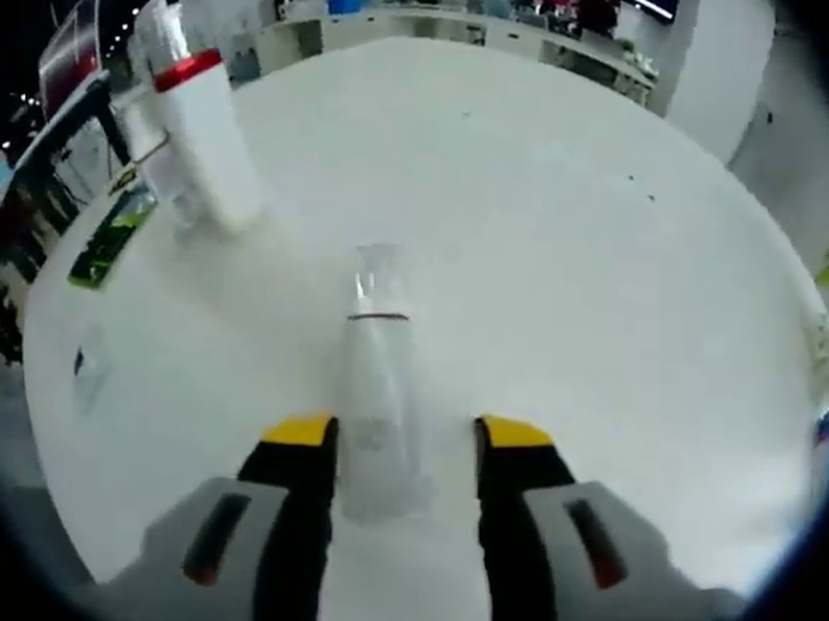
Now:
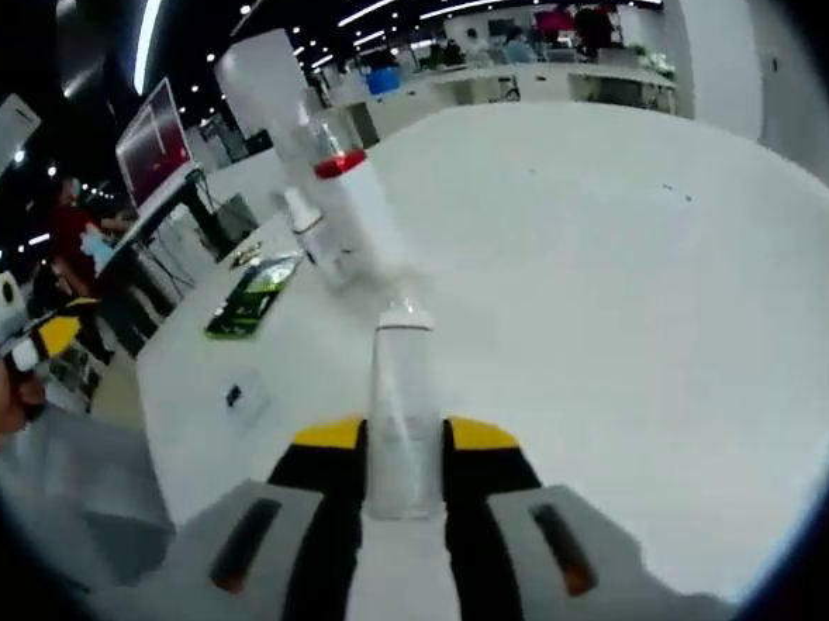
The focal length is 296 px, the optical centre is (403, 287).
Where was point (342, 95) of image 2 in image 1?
[300, 10]
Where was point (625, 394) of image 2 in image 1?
hidden
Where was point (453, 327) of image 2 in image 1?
[298, 312]
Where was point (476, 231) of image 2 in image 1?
[369, 174]
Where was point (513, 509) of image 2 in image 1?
on the gripper
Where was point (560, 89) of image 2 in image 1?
[531, 50]
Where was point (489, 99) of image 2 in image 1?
[450, 39]
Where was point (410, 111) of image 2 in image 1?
[360, 36]
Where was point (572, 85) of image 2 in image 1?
[544, 50]
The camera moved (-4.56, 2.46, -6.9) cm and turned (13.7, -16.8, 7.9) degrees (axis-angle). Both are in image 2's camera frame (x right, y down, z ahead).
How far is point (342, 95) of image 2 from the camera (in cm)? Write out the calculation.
Same point in image 1: (300, 10)
Lens distortion: too large to triangulate
Depth by eye ≈ 289.9 cm
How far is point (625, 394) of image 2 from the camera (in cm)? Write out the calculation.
Same point in image 1: hidden, so can't triangulate
Depth by eye ≈ 13.7 cm
